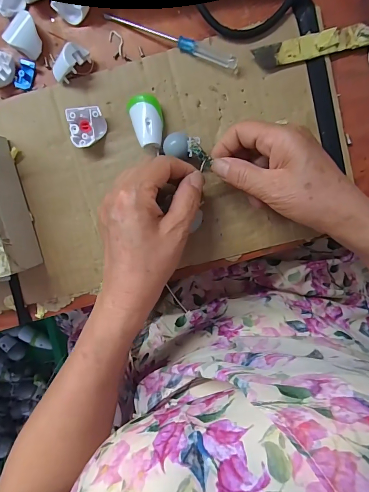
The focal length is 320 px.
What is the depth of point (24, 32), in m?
0.277
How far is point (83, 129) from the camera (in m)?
0.282
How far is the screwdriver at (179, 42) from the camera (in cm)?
28.0
